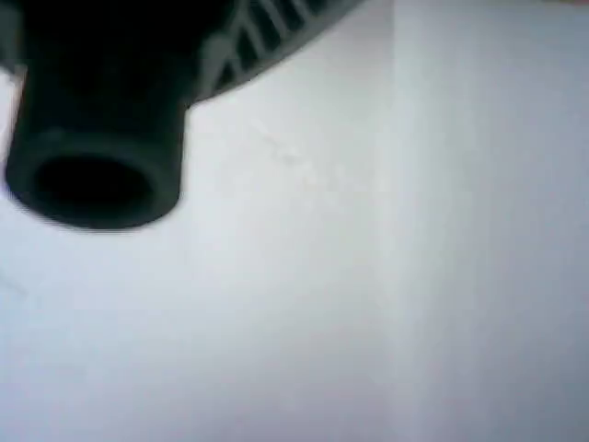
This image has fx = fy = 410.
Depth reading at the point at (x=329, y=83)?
21.7 cm or so.
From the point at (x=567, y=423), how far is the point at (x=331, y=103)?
I get 23.5 cm.
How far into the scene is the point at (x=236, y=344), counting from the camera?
24.1 cm, roughly.
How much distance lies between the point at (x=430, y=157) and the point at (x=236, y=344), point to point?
Best guess: 15.2 cm.
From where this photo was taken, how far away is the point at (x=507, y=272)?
I'd say 23.3 cm.
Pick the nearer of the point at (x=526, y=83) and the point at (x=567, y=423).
The closer one is the point at (x=526, y=83).
